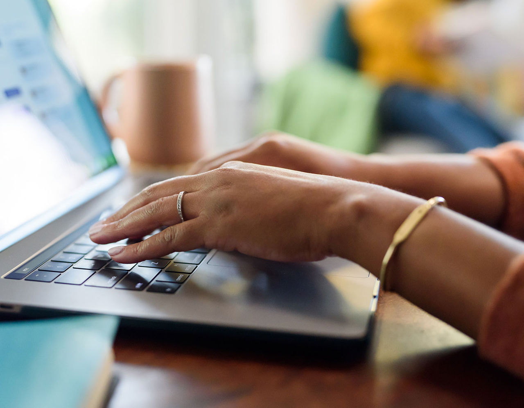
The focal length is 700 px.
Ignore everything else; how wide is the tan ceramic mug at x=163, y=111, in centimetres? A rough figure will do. 10 cm
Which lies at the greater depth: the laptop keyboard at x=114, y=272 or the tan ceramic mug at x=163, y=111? The tan ceramic mug
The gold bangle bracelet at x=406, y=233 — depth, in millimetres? 396 mm
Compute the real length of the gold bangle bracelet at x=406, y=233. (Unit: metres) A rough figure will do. 0.05 m
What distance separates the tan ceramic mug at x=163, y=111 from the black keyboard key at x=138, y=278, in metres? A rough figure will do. 0.27 m
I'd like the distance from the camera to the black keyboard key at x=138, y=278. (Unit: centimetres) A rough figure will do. 42 cm
